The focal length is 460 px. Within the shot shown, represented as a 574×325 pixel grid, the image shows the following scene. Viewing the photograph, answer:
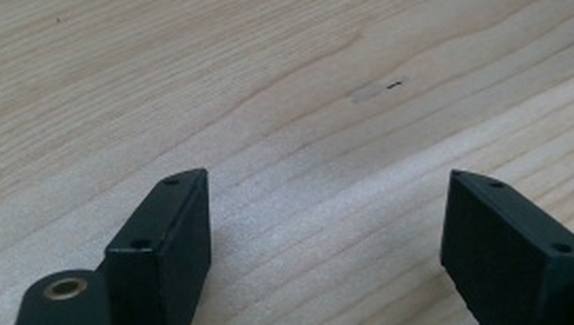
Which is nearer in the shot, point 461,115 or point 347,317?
point 347,317

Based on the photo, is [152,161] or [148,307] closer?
[148,307]

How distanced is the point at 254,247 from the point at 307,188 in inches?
0.82

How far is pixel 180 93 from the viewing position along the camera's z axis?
13.1cm

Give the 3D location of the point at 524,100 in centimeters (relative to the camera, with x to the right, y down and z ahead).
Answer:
(7.0, -1.8, 13.6)

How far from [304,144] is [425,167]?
0.03m

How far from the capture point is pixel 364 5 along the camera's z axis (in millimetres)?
152

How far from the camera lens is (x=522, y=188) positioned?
12.2 cm

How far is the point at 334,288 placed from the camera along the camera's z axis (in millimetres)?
107

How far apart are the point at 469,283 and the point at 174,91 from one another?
0.299 ft

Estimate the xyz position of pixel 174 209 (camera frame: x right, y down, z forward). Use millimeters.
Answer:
(-19, 8, 76)

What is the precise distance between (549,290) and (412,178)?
0.06 m

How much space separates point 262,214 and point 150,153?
0.03 meters

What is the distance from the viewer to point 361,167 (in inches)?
4.82

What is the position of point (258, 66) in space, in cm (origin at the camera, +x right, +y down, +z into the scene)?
(-0.8, -2.8, 13.7)

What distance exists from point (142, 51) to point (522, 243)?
0.373 ft

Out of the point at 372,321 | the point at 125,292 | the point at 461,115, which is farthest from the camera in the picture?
the point at 461,115

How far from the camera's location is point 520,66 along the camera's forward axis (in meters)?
0.14

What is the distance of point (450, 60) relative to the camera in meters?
0.14

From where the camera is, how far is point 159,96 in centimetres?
13.0

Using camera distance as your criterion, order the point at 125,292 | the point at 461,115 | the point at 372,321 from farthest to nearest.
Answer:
the point at 461,115, the point at 372,321, the point at 125,292

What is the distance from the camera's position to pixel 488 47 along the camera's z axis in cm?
14.5

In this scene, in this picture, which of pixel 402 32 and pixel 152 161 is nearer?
pixel 152 161
